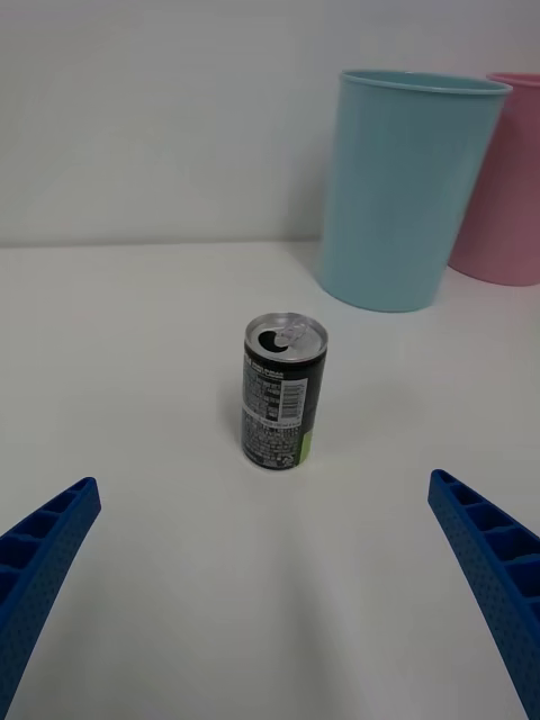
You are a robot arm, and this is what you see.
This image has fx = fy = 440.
The can less wide than 10 centimetres? Write 1 for yes and 0 for no.
=> 1
Does a 8 centimetres opening suffice to grasp the light blue bin at pixel (404, 169) across its width? Write 1 for yes and 0 for no.
=> 0
From the image, estimate how long the can really is. Answer in cm. A rough figure will do. Don't use digits.
=> eleven centimetres
depth from camera for the pink bin at pixel (500, 231)
Answer in cm. A rough figure will do. Don't use digits.
=> fifty-four centimetres
